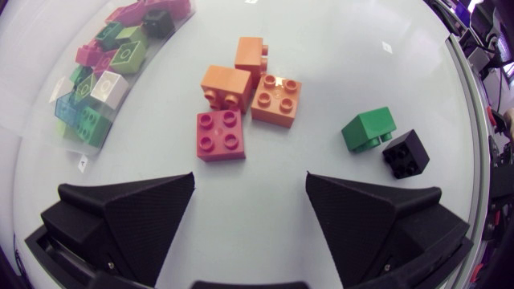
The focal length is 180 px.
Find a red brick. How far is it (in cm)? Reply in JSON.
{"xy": [220, 134], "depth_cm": 12.0}
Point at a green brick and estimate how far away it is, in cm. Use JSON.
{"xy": [369, 131], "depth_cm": 10.2}
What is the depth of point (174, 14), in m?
0.168
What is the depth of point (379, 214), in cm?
4.3
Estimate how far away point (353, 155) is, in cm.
12.8
